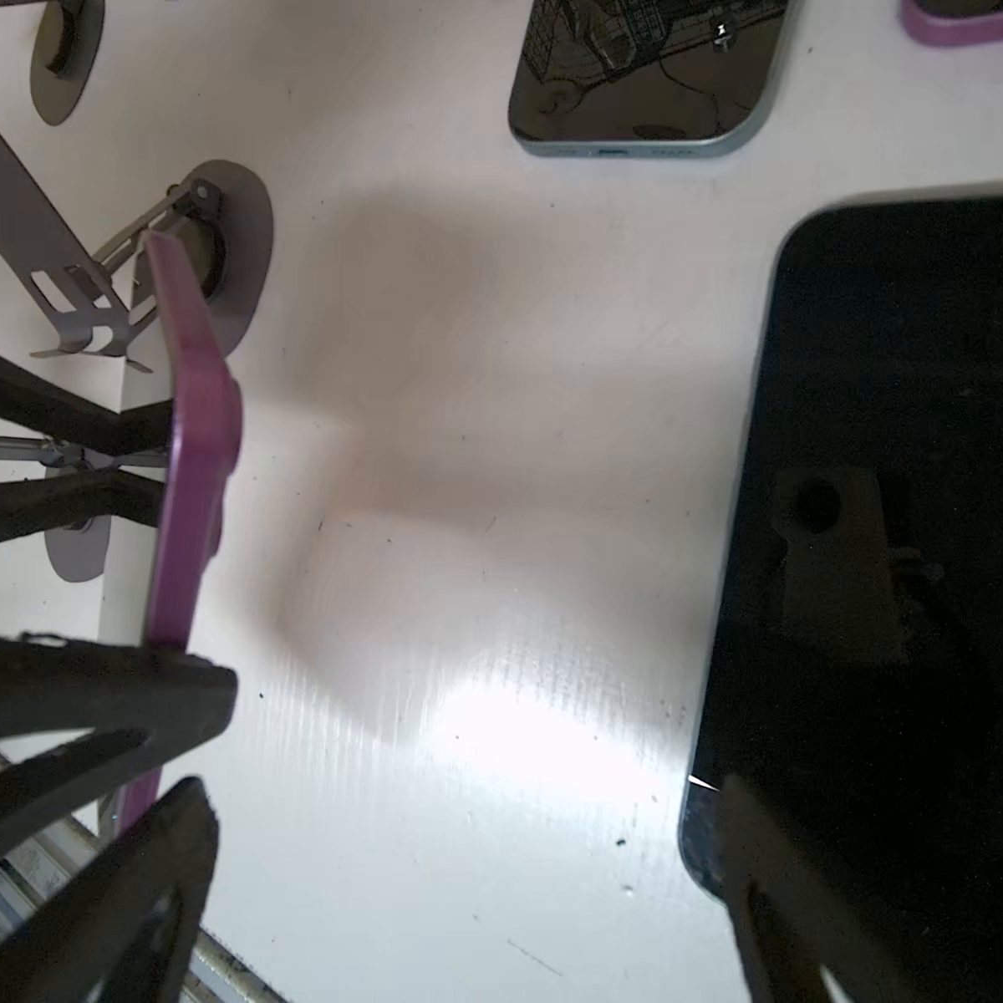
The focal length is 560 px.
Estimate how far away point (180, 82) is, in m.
0.268
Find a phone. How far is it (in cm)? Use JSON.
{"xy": [643, 78], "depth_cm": 14.8}
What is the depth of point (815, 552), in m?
0.122
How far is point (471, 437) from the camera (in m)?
0.176
